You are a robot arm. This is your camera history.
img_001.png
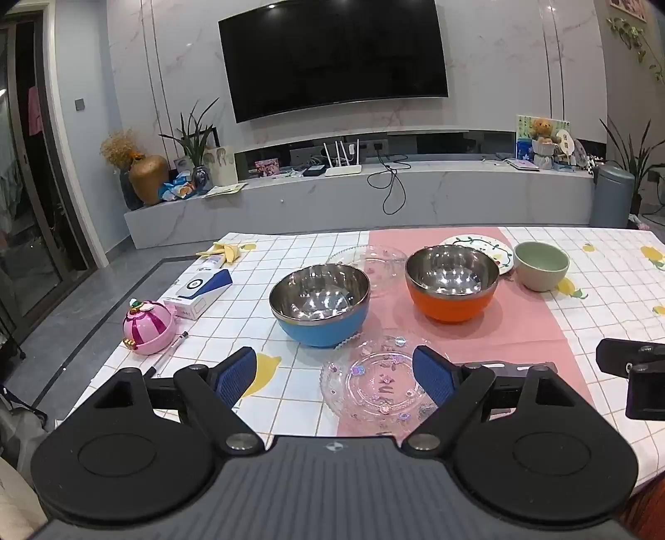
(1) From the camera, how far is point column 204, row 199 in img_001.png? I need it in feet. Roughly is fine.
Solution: 6 feet
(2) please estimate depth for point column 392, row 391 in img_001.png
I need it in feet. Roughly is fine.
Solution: 1 foot
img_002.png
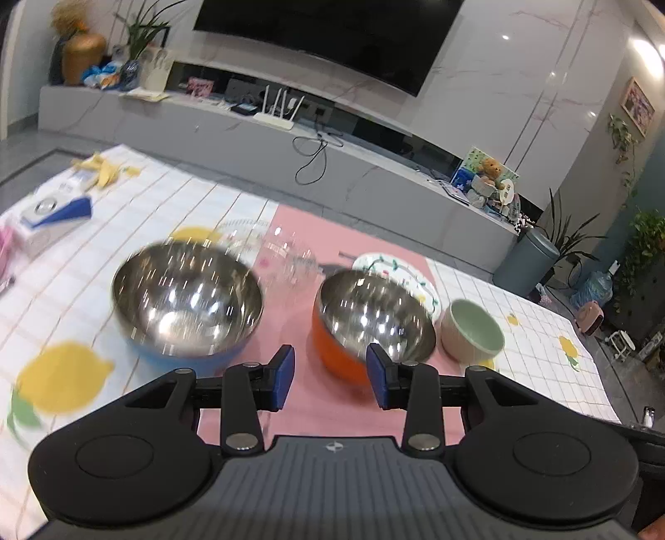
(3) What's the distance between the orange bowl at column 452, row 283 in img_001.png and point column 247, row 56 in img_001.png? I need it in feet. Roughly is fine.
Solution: 6 feet
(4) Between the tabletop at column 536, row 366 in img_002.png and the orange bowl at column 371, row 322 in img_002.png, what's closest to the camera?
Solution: the orange bowl
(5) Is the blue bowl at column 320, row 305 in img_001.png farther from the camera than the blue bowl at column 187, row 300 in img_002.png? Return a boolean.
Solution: true
